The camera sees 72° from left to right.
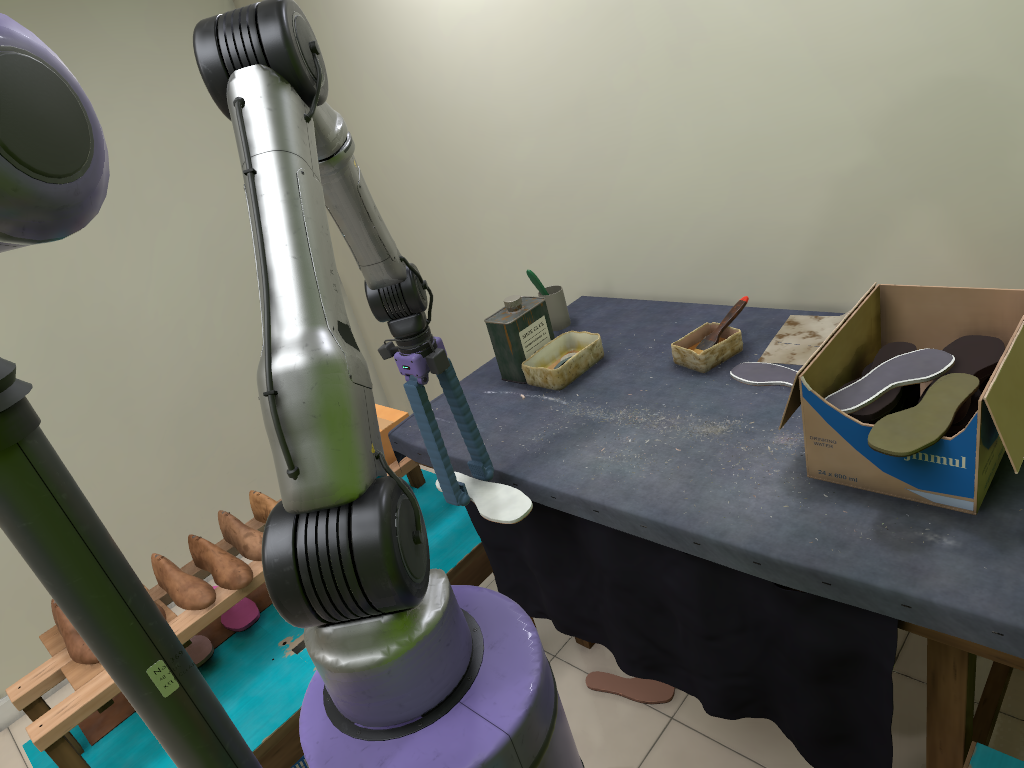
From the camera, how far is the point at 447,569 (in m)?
1.77

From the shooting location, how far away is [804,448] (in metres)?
1.26

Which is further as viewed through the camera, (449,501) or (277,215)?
(449,501)

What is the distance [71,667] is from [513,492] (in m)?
1.00

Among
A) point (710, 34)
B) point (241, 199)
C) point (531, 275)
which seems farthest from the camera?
point (241, 199)

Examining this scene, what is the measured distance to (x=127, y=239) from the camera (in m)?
2.53

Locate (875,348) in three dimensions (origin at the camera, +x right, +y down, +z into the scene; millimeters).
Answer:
(693, -68, 1345)

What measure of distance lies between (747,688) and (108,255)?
7.971ft

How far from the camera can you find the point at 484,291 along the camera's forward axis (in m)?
2.54

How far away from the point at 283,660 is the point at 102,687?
372mm

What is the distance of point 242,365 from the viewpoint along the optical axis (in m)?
2.90

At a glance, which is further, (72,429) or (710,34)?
(72,429)

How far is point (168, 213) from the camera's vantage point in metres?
2.62

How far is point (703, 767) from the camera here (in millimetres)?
1706

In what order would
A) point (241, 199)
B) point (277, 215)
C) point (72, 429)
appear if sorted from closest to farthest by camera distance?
point (277, 215) → point (72, 429) → point (241, 199)

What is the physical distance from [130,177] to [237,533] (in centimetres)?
154.4

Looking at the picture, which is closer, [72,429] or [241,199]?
[72,429]

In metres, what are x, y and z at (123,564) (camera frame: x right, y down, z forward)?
(-0.291, 0.135, 0.529)

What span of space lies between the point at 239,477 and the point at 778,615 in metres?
2.41

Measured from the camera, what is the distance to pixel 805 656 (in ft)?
3.67

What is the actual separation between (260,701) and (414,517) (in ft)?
3.44

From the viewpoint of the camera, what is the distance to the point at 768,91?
5.083 feet

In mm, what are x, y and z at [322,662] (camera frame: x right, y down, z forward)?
(-198, 290, 736)
